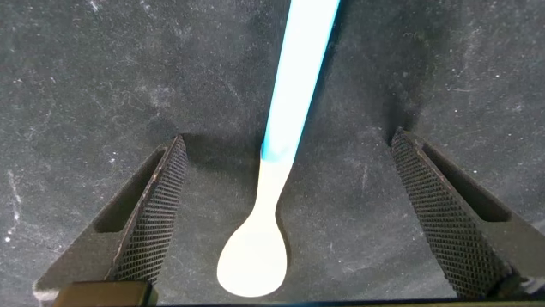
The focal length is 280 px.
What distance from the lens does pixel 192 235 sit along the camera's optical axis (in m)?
0.16

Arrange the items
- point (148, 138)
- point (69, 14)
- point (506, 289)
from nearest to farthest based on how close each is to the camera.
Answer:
1. point (506, 289)
2. point (69, 14)
3. point (148, 138)

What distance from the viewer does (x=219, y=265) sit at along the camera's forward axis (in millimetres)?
164

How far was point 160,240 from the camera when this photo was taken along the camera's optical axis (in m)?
0.09

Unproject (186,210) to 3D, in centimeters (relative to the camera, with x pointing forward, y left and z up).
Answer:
(14.7, 4.6, -3.0)

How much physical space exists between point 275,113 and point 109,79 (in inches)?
2.62

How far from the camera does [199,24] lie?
0.322 ft

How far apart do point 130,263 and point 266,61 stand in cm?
8.1

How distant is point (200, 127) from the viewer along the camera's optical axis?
0.12 metres

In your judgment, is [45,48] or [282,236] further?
[282,236]

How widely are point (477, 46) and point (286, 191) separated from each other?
10.1 cm

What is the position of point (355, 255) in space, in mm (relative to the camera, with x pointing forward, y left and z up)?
(175, -52, -64)

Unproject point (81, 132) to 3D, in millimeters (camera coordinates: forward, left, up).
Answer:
(119, 83, 9)

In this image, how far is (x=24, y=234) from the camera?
15.2 centimetres

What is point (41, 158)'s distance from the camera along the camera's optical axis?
125 millimetres

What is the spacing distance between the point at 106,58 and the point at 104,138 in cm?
3.6

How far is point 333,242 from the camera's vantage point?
16.8 cm

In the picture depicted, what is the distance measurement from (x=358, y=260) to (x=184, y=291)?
0.12 m

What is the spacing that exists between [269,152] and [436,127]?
0.252 feet

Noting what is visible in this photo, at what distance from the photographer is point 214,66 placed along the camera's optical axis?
4.19 inches

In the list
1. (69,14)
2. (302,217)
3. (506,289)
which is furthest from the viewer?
(302,217)

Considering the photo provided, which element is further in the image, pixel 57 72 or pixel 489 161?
pixel 489 161
